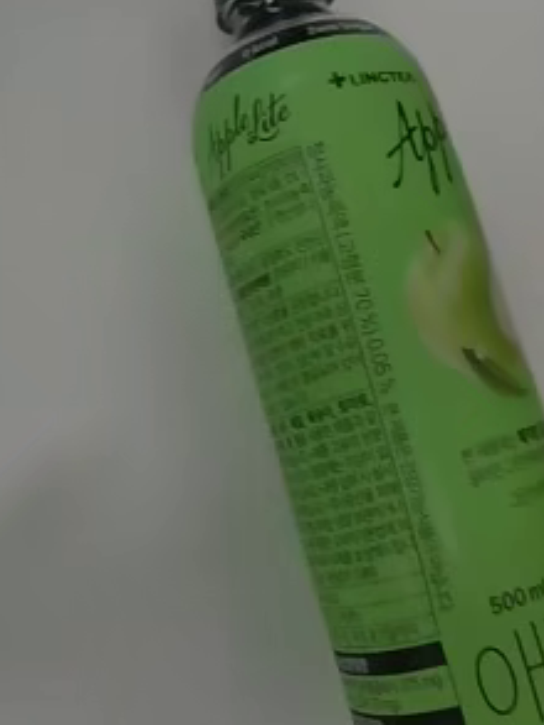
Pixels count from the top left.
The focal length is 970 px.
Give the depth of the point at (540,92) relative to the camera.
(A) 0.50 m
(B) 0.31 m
(B) 0.31 m
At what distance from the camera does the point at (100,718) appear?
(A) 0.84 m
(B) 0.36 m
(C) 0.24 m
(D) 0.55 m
(C) 0.24 m
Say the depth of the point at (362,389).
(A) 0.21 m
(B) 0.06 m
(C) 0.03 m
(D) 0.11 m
(A) 0.21 m
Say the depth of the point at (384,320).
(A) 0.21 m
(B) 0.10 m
(A) 0.21 m
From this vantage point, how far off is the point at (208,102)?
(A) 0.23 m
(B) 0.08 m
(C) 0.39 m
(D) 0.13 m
(A) 0.23 m
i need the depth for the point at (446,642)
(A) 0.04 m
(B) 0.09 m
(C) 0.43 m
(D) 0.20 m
(D) 0.20 m
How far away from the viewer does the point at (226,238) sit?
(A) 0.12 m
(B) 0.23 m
(B) 0.23 m
